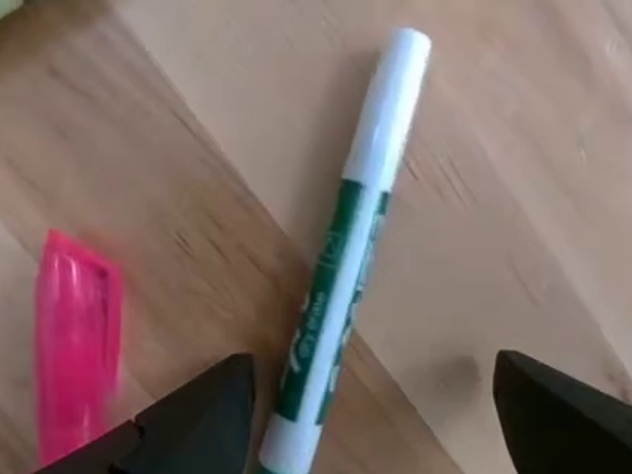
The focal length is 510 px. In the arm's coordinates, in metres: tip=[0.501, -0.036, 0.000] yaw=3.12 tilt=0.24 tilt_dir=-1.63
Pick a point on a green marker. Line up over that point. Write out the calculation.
Green marker: at (285, 452)
Going straight down, the gripper lands at: (379, 367)
Offset right in the image ≈ -0.021 m
Offset up in the image ≈ -0.014 m
Image right, in the arm's axes = (cos(yaw), sin(yaw)) = (cos(3.12), sin(3.12)) = (-1.000, 0.022)
Image up, in the arm's axes = (-sin(yaw), cos(yaw)) = (-0.022, -1.000)
Move = offset right * image right + offset up * image up = -0.021 * (-1.000, 0.022) + (-0.014) * (-0.022, -1.000) = (0.021, 0.014) m
Target = tip + move = (0.501, -0.036) + (0.021, 0.014) = (0.522, -0.022) m
Distance to move = sqrt(0.021^2 + 0.014^2) = 0.025 m
Lined up to begin with (within 0.02 m)? 0.025 >= 0.02, so no
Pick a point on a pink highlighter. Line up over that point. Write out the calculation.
Pink highlighter: at (78, 286)
Going straight down, the gripper lands at: (379, 367)
Offset right in the image ≈ -0.060 m
Offset up in the image ≈ 0.020 m
Image right, in the arm's axes = (cos(yaw), sin(yaw)) = (cos(3.12), sin(3.12)) = (-1.000, 0.022)
Image up, in the arm's axes = (-sin(yaw), cos(yaw)) = (-0.022, -1.000)
Move = offset right * image right + offset up * image up = -0.060 * (-1.000, 0.022) + 0.020 * (-0.022, -1.000) = (0.060, -0.021) m
Target = tip + move = (0.501, -0.036) + (0.060, -0.021) = (0.561, -0.057) m
Distance to move = sqrt(0.060^2 + (-0.021)^2) = 0.064 m
Lined up to begin with (within 0.02 m)? 0.064 >= 0.02, so no
